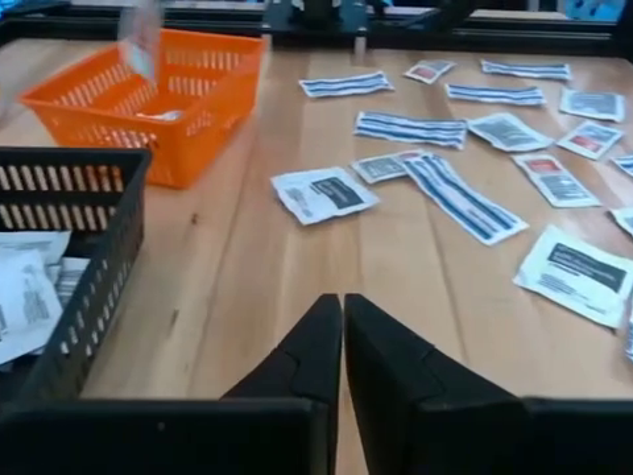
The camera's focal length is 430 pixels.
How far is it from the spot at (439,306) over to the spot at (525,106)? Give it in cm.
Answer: The distance is about 27.2 cm.
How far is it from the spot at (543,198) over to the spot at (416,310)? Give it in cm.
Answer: The distance is about 14.4 cm.
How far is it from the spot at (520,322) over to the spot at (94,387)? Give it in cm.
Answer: The distance is about 20.1 cm.
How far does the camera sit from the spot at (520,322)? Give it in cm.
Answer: I'd estimate 21.3 cm.
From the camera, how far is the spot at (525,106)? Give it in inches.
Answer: Looks like 15.7 in.
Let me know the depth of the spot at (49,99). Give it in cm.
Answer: Looks like 27.5 cm.
